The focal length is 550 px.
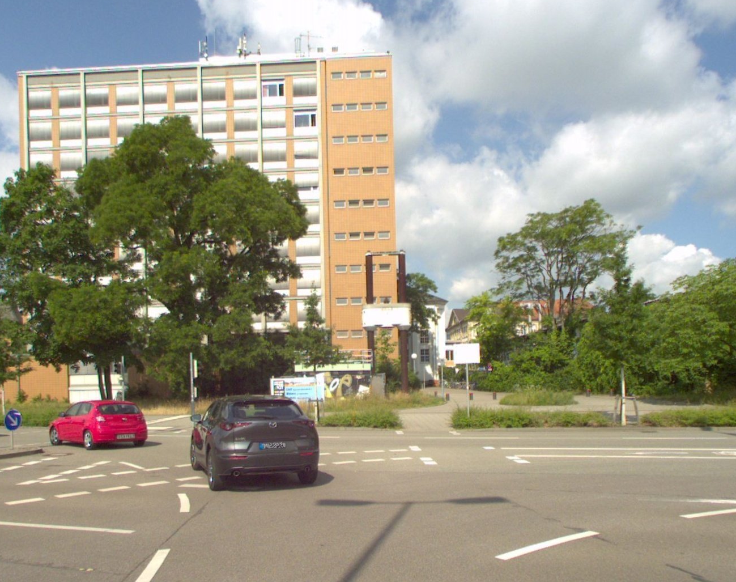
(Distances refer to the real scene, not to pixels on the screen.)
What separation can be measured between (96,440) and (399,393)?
2332 centimetres

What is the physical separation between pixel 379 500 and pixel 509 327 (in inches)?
2067

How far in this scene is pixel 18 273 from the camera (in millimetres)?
32754

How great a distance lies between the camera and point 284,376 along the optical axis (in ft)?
120

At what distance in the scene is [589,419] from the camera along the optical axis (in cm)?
2073

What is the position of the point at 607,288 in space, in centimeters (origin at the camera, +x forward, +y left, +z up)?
(2168, -887, -6)

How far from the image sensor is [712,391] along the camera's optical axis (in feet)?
110

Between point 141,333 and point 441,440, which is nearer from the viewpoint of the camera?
point 441,440

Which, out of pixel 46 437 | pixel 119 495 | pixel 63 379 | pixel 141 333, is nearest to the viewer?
pixel 119 495

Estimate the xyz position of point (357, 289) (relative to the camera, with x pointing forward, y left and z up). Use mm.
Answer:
(62416, 1458, -32)

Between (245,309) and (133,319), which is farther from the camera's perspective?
(245,309)

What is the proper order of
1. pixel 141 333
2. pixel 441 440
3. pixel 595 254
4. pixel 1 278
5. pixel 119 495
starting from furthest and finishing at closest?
pixel 595 254, pixel 1 278, pixel 141 333, pixel 441 440, pixel 119 495

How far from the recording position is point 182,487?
28.2ft

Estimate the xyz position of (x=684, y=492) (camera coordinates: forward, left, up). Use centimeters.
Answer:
(783, -444, -283)

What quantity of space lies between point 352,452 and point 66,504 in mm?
7632

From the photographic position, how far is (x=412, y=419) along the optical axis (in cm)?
2538

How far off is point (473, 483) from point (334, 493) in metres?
2.36

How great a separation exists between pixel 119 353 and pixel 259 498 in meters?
28.4

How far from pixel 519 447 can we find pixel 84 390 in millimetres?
44917

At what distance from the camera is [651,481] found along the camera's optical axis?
8767mm

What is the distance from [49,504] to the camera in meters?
7.27

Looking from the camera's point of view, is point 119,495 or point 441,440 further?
point 441,440

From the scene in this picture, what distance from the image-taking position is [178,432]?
22.3m
